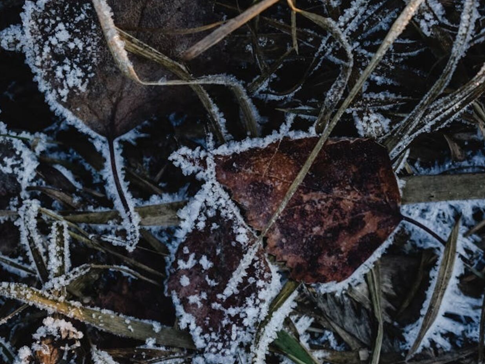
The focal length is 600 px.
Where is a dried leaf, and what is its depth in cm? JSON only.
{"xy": [318, 204], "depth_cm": 15.0}
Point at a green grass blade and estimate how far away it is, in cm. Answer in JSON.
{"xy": [439, 287], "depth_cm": 16.4}
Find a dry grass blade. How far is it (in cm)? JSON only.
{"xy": [94, 316], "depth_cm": 15.9}
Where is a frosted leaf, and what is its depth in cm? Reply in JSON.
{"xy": [219, 276], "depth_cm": 15.4}
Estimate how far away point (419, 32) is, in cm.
15.2
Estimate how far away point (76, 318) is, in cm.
15.8
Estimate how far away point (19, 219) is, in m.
0.161
